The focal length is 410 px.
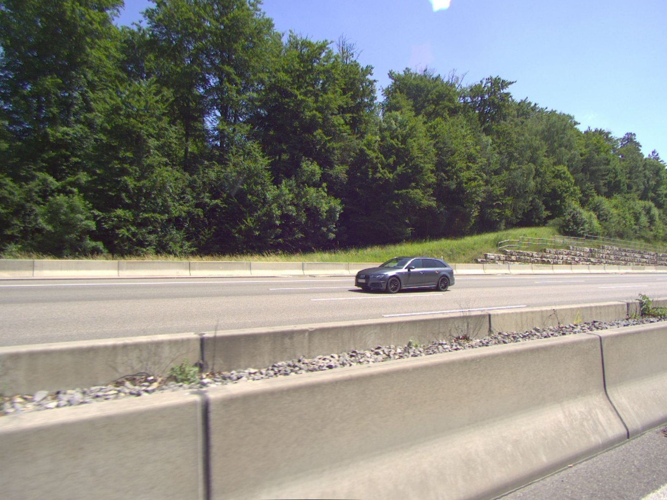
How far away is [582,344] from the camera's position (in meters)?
3.61

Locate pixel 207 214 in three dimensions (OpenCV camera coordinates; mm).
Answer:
(-11231, -3039, 36132)

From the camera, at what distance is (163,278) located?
60.3 feet

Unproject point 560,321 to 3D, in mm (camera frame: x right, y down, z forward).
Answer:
(3208, 975, 5967)

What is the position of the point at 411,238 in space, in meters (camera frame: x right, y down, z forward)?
(8.74, -1.21, 46.73)

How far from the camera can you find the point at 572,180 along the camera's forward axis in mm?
74939

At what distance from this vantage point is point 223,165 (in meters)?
37.3

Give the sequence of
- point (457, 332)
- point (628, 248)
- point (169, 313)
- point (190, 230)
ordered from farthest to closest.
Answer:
point (628, 248), point (190, 230), point (169, 313), point (457, 332)

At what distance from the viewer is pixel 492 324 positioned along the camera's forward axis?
202 inches

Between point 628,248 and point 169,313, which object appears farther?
point 628,248

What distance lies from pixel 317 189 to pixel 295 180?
3.62 metres

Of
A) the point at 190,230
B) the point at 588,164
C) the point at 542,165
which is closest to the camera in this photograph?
the point at 190,230

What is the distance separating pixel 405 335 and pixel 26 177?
40.9 m

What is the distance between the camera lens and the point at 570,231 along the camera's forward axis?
60.8 metres

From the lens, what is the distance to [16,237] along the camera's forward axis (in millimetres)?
31866

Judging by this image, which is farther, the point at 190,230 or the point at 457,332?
the point at 190,230

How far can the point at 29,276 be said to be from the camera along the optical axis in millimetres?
17451

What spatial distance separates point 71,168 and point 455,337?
137 ft

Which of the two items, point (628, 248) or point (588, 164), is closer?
point (628, 248)

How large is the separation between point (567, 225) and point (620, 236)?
57.6ft

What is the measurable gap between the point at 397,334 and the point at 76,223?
101ft

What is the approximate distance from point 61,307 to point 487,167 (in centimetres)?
5535

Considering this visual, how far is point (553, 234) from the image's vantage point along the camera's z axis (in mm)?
56378
